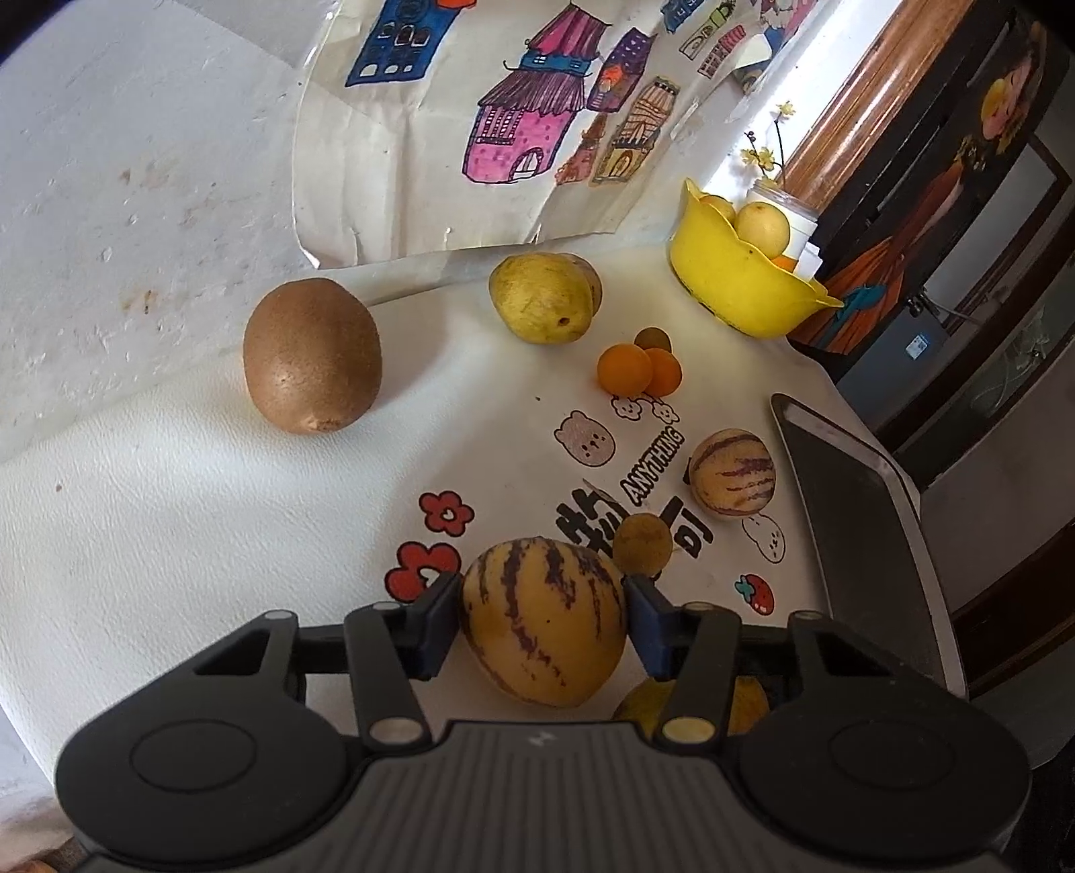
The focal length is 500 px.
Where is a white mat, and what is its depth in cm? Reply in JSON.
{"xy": [202, 538], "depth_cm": 13.4}
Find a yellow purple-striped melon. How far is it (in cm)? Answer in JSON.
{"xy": [545, 618], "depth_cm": 12.3}
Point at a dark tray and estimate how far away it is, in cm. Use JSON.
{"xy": [854, 524], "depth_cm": 35.9}
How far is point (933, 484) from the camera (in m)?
1.36
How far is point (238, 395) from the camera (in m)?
0.17
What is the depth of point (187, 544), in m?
0.13
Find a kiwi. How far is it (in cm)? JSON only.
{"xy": [313, 356], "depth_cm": 15.5}
